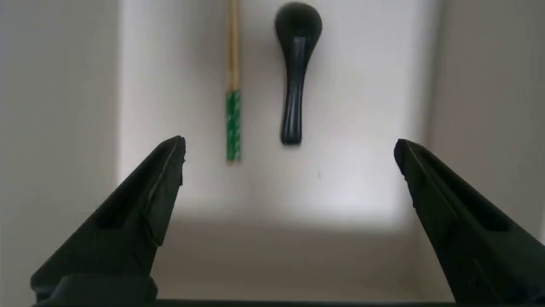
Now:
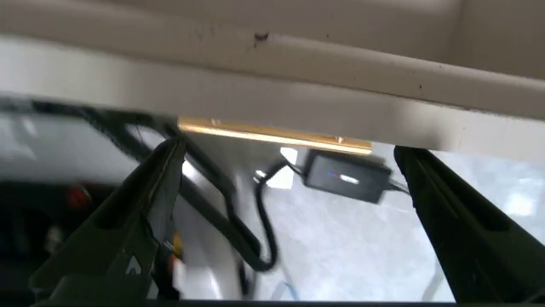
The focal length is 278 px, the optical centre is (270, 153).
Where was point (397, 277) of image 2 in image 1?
out of view
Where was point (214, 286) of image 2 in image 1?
out of view
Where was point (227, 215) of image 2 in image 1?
out of view
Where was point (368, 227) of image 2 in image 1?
out of view
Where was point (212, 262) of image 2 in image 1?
out of view
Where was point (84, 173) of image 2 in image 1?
out of view
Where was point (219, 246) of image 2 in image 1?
out of view
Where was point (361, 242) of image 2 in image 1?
out of view
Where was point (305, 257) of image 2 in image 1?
out of view
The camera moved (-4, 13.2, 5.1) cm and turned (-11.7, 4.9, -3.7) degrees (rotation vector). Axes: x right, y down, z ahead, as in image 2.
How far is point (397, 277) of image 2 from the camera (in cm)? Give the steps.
Match in image 1: out of view, so can't triangulate
Depth ≈ 90.9 cm
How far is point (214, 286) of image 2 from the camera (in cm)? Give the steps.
Match in image 1: out of view, so can't triangulate
Depth ≈ 51.4 cm
